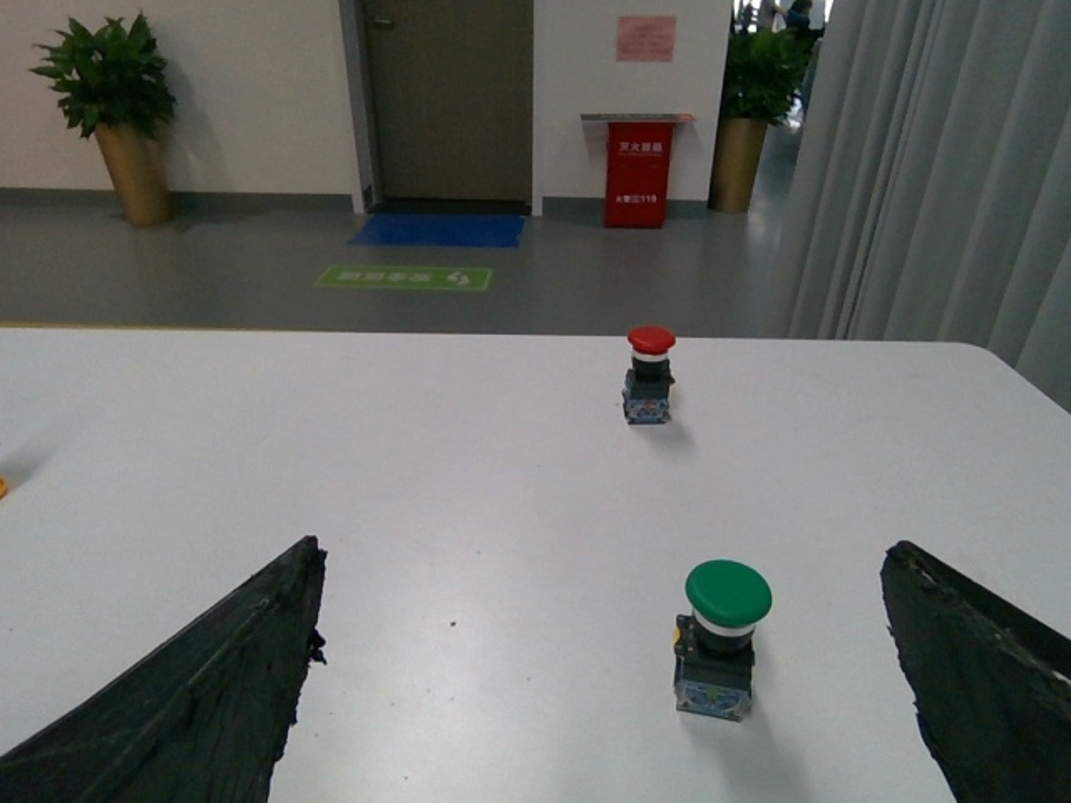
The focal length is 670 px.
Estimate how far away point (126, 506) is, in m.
0.465
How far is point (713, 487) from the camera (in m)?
0.482
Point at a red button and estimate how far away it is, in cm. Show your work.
Pixel: (648, 338)
Opposite edges: (630, 340), (675, 340)
Size in the image = 675 - 630 = 45 px
Actual size: about 3.5 cm
Depth = focal length * actual size / size in the image = 670 * 3.5 / 45 = 52.1 cm
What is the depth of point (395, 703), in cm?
33.1
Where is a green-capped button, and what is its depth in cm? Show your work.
Pixel: (730, 594)
Opposite edges: (686, 594), (770, 594)
Size in the image = 770 - 686 = 84 px
Actual size: about 3.5 cm
Depth = focal length * actual size / size in the image = 670 * 3.5 / 84 = 27.9 cm
